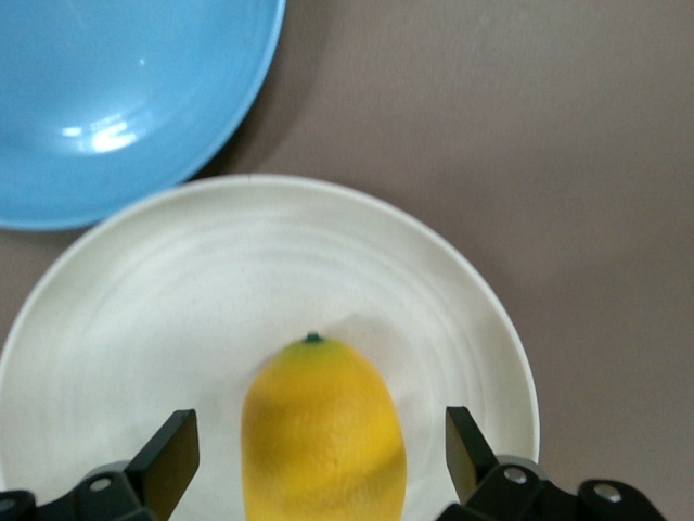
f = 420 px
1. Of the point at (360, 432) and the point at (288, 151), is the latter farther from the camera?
yes
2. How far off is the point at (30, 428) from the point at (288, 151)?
approx. 15.4 centimeters
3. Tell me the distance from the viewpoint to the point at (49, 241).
approx. 18.4 centimeters
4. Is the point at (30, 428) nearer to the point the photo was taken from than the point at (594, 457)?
yes
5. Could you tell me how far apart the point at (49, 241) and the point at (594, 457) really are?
approx. 27.7 centimeters
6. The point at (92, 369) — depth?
approx. 17.6 centimeters
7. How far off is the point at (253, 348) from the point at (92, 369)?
approx. 6.7 centimeters
